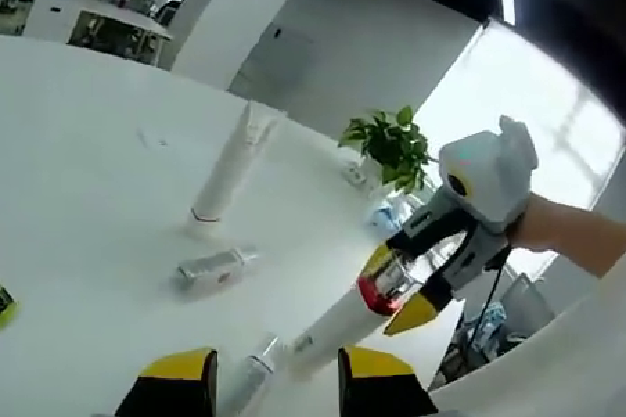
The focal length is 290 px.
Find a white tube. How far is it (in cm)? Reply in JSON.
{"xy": [258, 121], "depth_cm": 29.3}
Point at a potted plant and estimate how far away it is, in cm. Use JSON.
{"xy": [385, 136], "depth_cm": 99.9}
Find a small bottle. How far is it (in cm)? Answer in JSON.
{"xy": [240, 395], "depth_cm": 20.3}
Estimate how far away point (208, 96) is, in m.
0.939
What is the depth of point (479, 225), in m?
0.207
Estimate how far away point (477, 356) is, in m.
1.147
